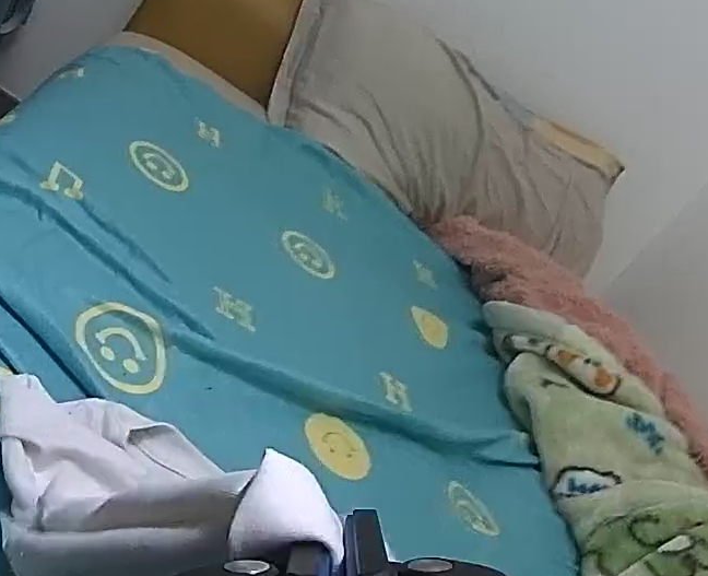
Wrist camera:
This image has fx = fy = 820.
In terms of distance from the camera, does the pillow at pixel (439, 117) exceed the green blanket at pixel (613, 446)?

yes

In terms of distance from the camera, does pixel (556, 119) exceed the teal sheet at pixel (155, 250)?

yes

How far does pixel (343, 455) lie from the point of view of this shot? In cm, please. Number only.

66

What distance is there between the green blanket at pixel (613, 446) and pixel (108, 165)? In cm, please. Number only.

65

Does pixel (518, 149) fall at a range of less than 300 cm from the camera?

yes

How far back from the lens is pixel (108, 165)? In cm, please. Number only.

77

